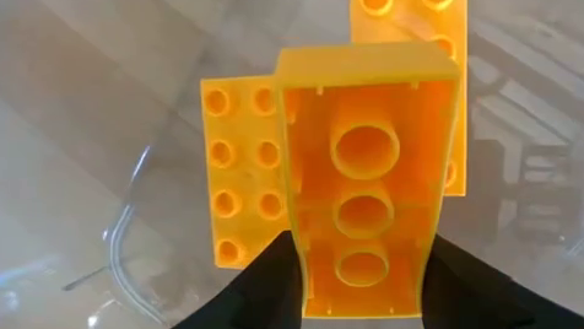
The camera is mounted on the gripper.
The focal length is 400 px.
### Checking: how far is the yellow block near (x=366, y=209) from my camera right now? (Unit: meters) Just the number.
0.083

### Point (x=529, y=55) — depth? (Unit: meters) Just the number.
0.116

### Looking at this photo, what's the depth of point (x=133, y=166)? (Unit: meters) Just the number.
0.162

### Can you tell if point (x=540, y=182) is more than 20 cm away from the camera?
no

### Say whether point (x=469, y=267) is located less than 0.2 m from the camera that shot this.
yes

